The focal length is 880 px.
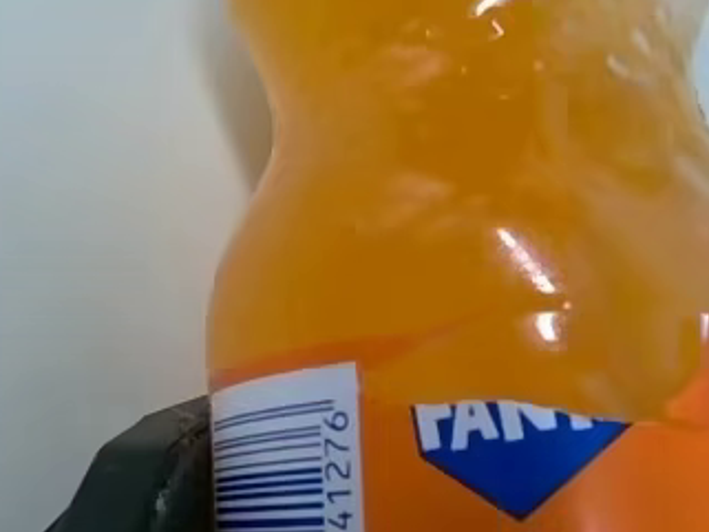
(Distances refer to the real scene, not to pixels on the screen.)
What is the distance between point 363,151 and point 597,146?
2.1 cm

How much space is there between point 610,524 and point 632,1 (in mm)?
53

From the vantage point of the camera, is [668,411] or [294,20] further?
[294,20]

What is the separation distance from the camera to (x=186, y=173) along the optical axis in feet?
0.389

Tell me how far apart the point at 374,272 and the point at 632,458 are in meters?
0.025

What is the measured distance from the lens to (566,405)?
0.213ft

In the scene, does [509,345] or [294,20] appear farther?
[294,20]

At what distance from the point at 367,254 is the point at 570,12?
0.032 m

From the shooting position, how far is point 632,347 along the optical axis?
0.219 ft

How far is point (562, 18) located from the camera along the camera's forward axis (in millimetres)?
83

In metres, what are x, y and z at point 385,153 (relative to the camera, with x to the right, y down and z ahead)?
(0.003, -0.010, 0.079)

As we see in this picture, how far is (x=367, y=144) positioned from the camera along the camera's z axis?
8.1 cm

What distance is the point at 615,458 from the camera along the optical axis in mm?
64

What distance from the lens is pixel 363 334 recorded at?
0.069m

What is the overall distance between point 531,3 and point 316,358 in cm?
4.0

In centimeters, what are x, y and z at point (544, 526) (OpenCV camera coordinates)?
(1.4, 1.9, 6.2)

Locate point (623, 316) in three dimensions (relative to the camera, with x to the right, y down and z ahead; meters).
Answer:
(0.022, 0.004, 0.068)

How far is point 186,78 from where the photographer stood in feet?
0.396

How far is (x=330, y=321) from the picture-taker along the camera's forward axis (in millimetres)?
71

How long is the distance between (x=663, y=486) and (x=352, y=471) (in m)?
0.024
